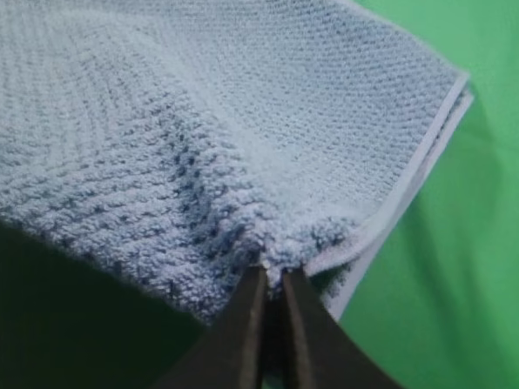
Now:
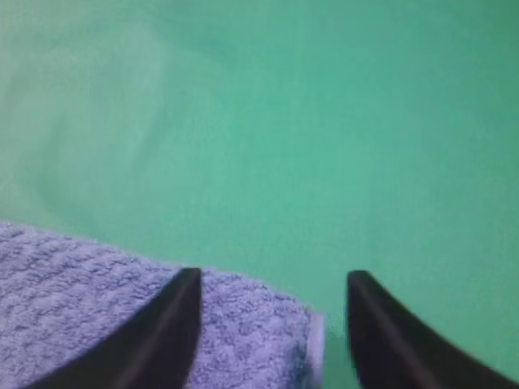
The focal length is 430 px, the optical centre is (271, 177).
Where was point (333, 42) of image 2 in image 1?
out of view
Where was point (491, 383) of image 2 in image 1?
on the gripper
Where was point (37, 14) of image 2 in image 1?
out of view
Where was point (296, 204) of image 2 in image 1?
[479, 6]
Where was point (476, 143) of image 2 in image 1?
out of view
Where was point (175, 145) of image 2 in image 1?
out of view
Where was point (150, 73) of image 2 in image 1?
out of view
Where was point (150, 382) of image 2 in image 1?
on the gripper
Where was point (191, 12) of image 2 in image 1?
out of view
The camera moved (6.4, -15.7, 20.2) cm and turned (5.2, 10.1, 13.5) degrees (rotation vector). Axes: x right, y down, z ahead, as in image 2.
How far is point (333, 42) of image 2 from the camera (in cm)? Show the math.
Match in image 1: out of view, so can't triangulate
Depth ≈ 25.5 cm
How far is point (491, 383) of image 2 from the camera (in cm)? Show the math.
Match in image 1: it moves with the camera, so can't triangulate
Depth ≈ 6.9 cm
